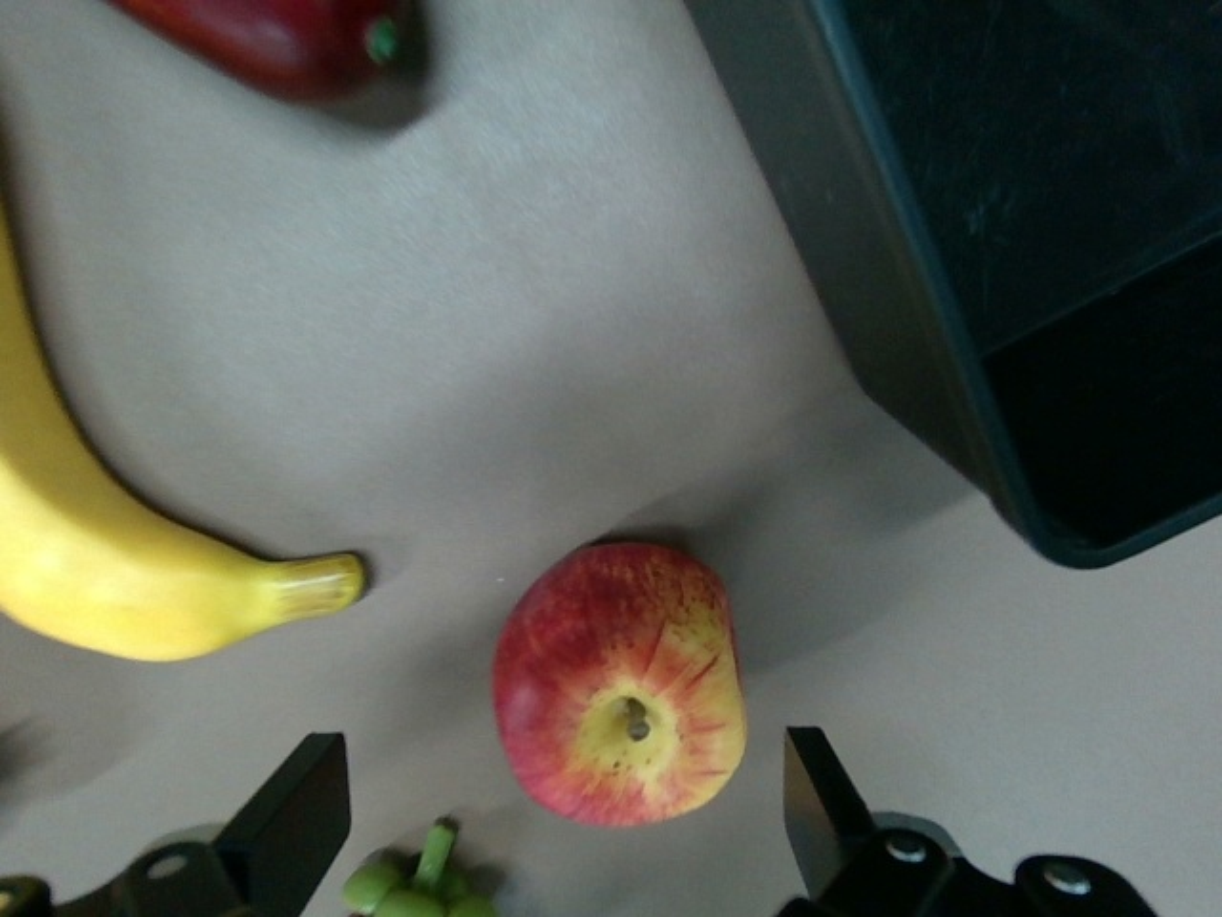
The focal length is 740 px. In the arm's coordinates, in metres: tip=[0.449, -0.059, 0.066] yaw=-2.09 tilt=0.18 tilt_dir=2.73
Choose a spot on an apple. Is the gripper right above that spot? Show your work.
Apple: at (617, 688)
Spot straight below the gripper: (572, 708)
Error right in the picture: about 0.011 m
Error up in the picture: about 0.004 m
Picture right, in the arm's axes = (cos(yaw), sin(yaw)) = (cos(-2.09), sin(-2.09)) = (-0.496, -0.868)
Picture up, in the arm's axes = (-sin(yaw), cos(yaw)) = (0.868, -0.496)
Move = error right * picture right + error up * picture up = 0.011 * (-0.496, -0.868) + 0.004 * (0.868, -0.496) = (-0.002, -0.012) m
Target = tip + move = (0.449, -0.059) + (-0.002, -0.012) = (0.447, -0.071) m
Length of the move = sqrt((-0.002)^2 + (-0.012)^2) = 0.012 m
Lined up (within 0.02 m)? 0.012 < 0.02, so yes
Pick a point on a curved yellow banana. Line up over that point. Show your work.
Curved yellow banana: at (100, 574)
Spot straight below the gripper: (572, 708)
Error right in the picture: about -0.126 m
Error up in the picture: about 0.027 m
Picture right, in the arm's axes = (cos(yaw), sin(yaw)) = (cos(-2.09), sin(-2.09)) = (-0.496, -0.868)
Picture up, in the arm's axes = (-sin(yaw), cos(yaw)) = (0.868, -0.496)
Move = error right * picture right + error up * picture up = -0.126 * (-0.496, -0.868) + 0.027 * (0.868, -0.496) = (0.086, 0.096) m
Target = tip + move = (0.449, -0.059) + (0.086, 0.096) = (0.535, 0.037) m
Length of the move = sqrt(0.086^2 + 0.096^2) = 0.129 m
Lined up to begin with (within 0.02 m)? 0.129 >= 0.02, so no
